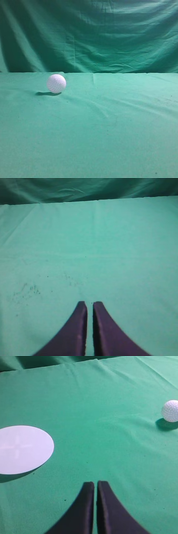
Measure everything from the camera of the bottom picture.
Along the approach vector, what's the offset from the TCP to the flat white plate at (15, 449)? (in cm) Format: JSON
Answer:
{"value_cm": 20.8}
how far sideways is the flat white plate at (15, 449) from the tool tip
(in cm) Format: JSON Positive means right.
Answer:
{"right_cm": -13.1}
